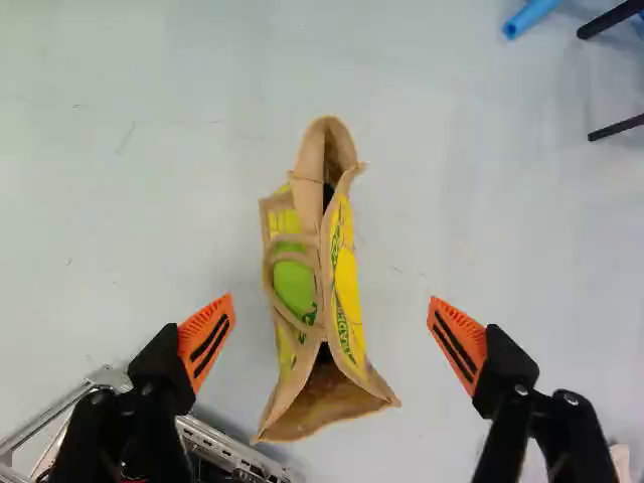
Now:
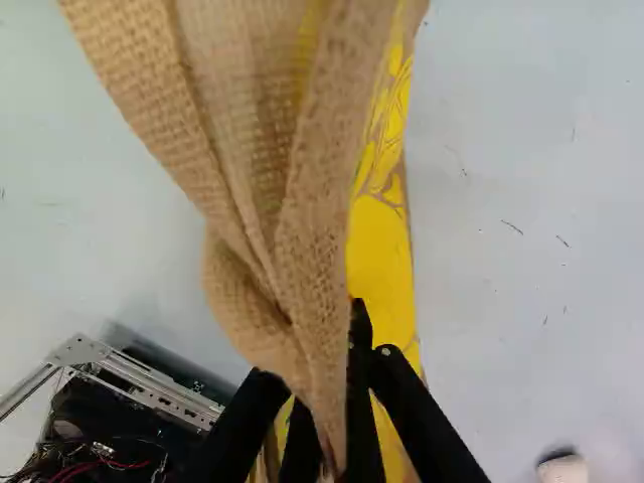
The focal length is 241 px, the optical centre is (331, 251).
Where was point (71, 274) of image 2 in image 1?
[104, 320]
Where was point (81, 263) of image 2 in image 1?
[116, 310]
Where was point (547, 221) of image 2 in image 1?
[410, 264]
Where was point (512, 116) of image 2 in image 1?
[379, 216]
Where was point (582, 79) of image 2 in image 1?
[405, 200]
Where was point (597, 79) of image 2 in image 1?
[411, 200]
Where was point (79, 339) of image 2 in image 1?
[107, 368]
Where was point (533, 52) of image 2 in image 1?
[381, 191]
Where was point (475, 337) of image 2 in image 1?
[394, 343]
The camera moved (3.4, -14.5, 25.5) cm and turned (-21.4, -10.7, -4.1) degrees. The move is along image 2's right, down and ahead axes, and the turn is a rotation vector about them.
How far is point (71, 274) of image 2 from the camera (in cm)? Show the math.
Match in image 1: (104, 320)
Lens distortion: too large to triangulate
Depth: about 41.9 cm
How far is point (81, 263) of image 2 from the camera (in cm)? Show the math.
Match in image 1: (116, 310)
Lens distortion: too large to triangulate
Depth: about 41.0 cm
